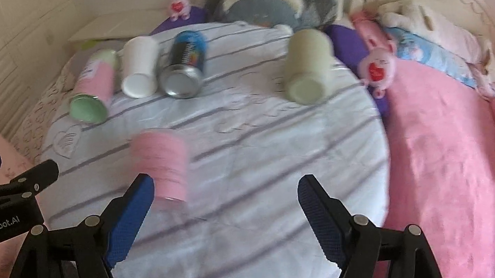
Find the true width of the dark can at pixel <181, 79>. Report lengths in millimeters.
I'd estimate 51 mm.

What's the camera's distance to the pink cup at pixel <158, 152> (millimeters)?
Roughly 183 mm.

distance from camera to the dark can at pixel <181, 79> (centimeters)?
Roughly 28.0 cm from the viewpoint.

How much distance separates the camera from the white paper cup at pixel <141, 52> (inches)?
The white paper cup at pixel <141, 52> sits about 11.7 in away.

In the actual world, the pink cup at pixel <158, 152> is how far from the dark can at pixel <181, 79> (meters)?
It's about 0.127 m.

